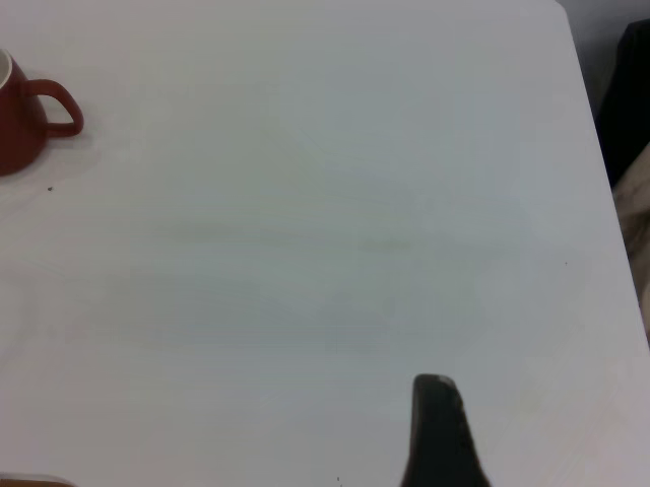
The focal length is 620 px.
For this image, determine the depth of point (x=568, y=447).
about 0.430 m
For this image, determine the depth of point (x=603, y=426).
about 0.440 m
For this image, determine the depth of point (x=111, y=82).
about 0.572 m
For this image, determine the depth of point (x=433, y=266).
about 0.496 m
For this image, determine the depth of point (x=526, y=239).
about 0.515 m
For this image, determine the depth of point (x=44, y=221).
about 0.494 m
